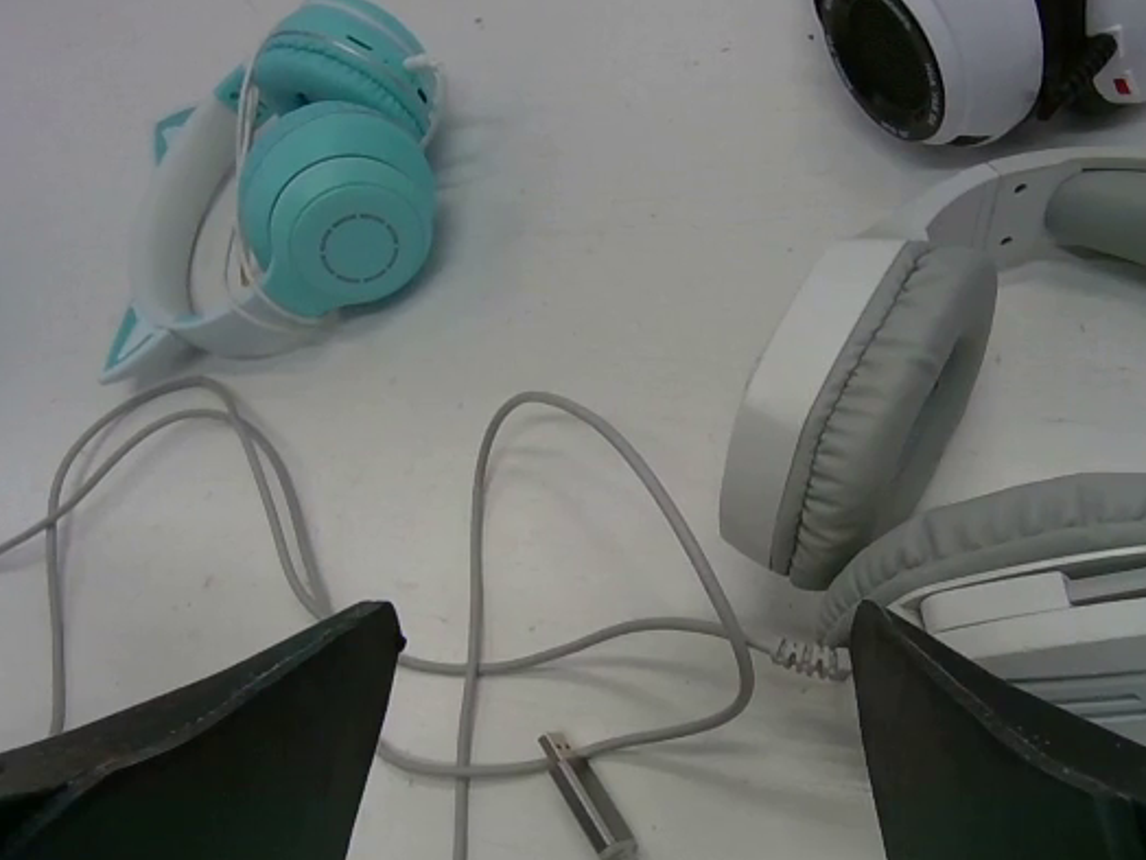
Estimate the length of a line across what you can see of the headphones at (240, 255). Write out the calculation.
True span ≈ 21.5 cm
Opposite edges: (117, 380), (432, 64)
Apparent span = √((432 - 117)² + (380 - 64)²) = 446 px
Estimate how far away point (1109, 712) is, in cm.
19.5
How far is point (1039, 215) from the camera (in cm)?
29.4
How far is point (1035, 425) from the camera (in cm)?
29.9
